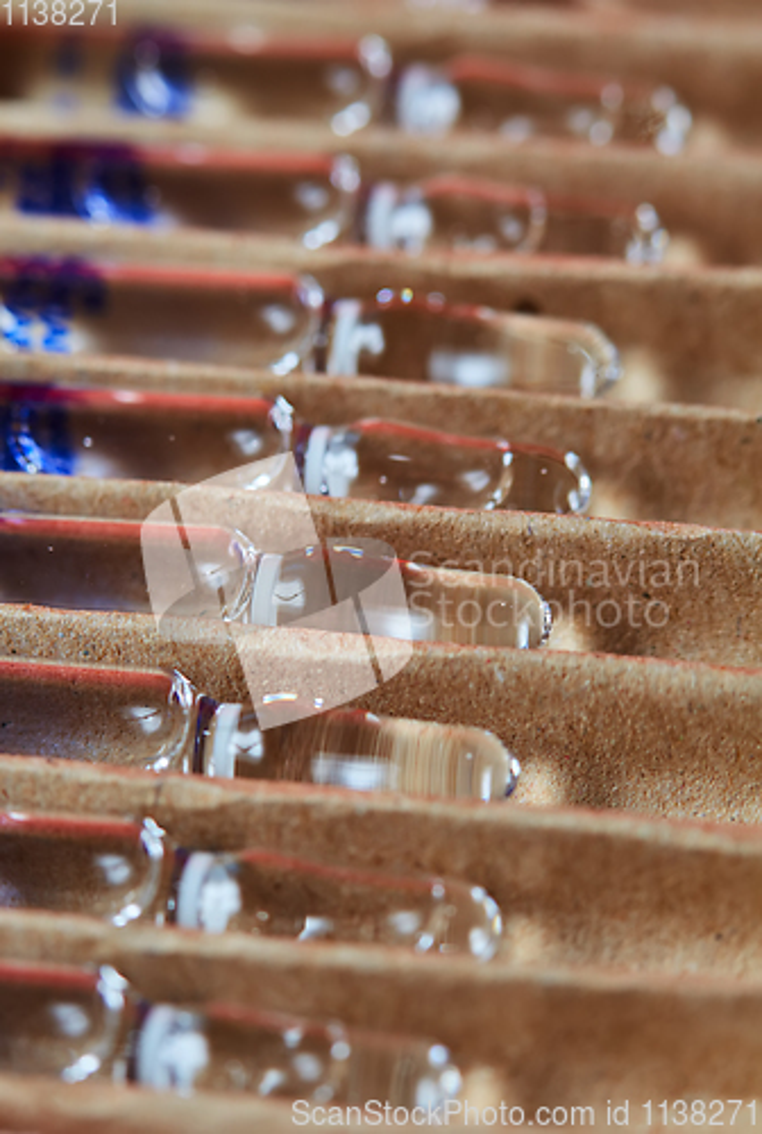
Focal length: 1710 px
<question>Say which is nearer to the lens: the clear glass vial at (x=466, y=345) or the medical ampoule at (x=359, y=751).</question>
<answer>medical ampoule</answer>
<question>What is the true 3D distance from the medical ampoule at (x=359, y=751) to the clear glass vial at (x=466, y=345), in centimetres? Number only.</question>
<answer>4.3</answer>
